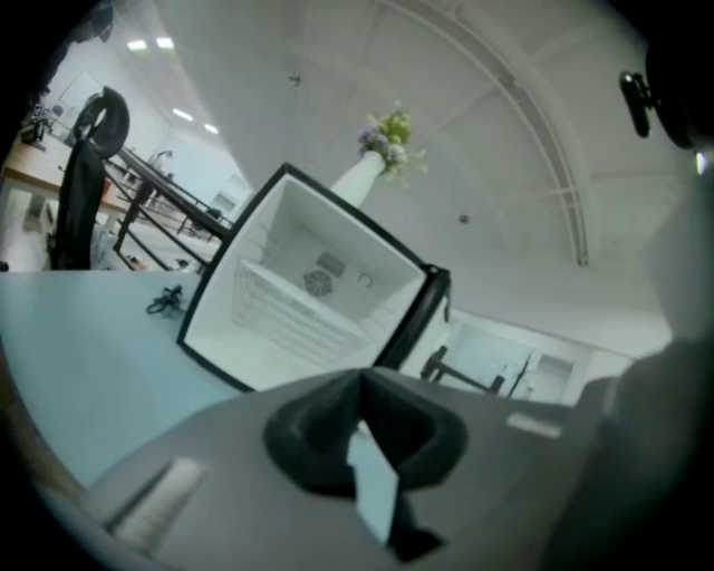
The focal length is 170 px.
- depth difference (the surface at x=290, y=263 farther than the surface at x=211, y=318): 0.18 m
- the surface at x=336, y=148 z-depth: 2.37 m
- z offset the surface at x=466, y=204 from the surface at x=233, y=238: 2.03 m
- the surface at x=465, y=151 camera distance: 1.66 m
